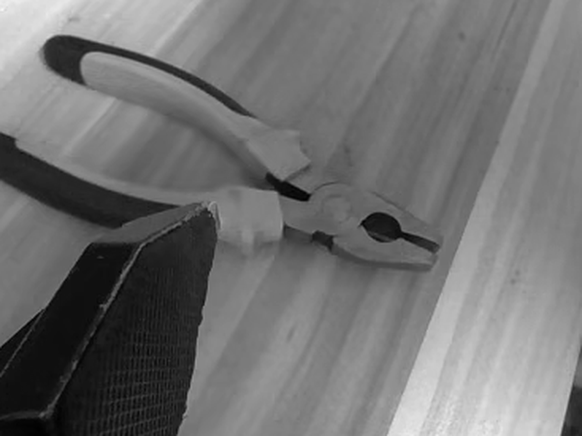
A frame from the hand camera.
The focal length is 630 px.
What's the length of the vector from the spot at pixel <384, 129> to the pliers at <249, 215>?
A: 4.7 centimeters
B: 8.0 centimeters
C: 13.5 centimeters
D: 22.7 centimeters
B
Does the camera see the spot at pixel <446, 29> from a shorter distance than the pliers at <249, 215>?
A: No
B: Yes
A
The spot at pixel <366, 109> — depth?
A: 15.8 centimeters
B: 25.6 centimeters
B
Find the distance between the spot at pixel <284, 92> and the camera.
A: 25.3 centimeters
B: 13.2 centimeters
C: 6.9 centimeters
A
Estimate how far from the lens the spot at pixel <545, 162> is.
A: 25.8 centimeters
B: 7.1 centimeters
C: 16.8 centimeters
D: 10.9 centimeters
A
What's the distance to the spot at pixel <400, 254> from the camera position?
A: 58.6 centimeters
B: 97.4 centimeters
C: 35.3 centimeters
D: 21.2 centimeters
D
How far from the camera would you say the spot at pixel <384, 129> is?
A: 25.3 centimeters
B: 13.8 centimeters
A
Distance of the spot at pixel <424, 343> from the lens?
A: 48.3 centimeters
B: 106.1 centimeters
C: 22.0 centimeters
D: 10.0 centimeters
C
